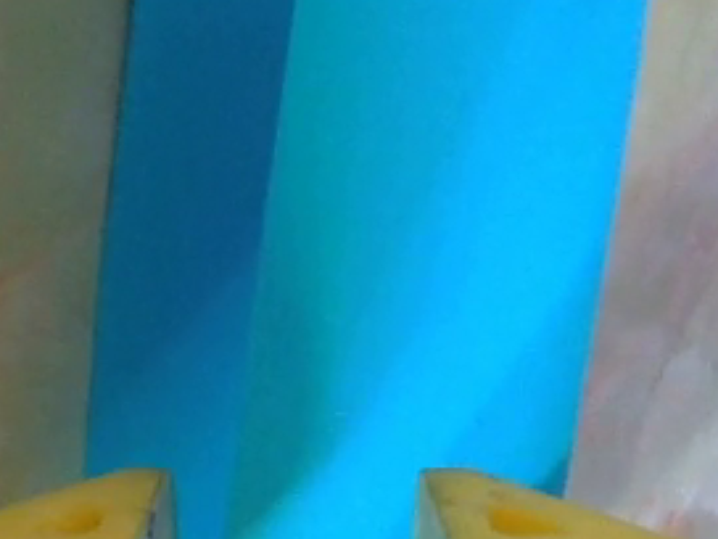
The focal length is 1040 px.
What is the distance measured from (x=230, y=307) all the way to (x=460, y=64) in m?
0.032

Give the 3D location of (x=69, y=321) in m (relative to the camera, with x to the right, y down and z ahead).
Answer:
(-0.026, 0.005, 0.092)

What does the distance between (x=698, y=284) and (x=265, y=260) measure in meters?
0.201

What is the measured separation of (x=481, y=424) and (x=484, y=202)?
0.027 m

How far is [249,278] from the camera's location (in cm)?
8.0

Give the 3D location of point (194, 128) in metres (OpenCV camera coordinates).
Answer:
(-0.013, -0.011, 0.082)

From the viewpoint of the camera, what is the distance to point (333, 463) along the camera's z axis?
9.6 centimetres

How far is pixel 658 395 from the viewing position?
260mm

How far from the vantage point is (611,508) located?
259mm

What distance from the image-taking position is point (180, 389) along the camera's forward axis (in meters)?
0.088

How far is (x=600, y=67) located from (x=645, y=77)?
0.241 ft

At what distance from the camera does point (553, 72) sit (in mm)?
111

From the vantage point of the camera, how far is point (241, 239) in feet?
0.262

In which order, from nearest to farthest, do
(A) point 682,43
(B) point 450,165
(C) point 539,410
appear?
(B) point 450,165 < (C) point 539,410 < (A) point 682,43

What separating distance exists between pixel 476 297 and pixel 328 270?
0.090 feet

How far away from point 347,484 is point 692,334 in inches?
7.55

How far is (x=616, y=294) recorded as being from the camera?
212mm

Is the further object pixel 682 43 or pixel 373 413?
pixel 682 43

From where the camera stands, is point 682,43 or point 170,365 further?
point 682,43

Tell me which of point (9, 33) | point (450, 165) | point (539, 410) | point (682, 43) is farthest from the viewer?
point (682, 43)

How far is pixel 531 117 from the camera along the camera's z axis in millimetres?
109

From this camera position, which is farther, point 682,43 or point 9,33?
point 682,43

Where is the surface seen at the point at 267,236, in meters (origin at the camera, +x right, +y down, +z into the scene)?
(-0.007, -0.003, 0.079)
